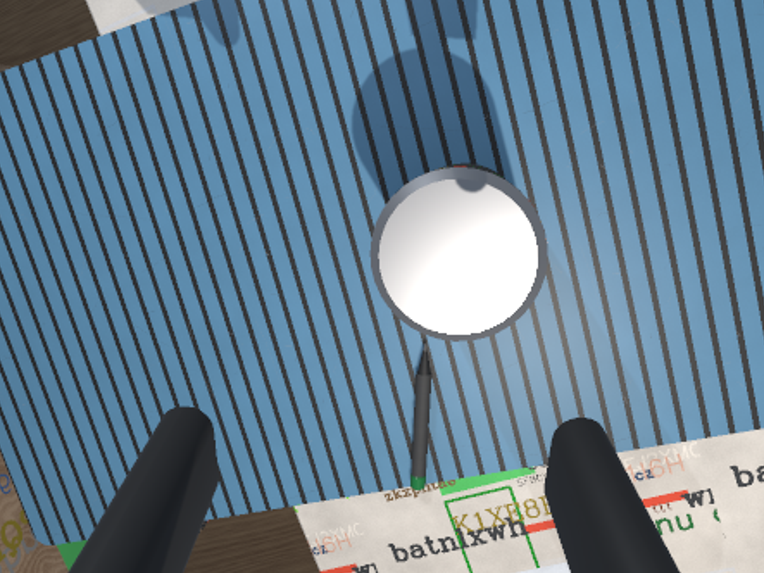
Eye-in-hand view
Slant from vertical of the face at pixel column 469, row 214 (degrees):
90
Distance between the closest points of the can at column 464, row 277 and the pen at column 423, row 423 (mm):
42
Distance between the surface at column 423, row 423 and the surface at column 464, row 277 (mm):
162
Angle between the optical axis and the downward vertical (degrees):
16
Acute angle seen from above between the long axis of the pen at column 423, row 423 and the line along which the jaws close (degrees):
89
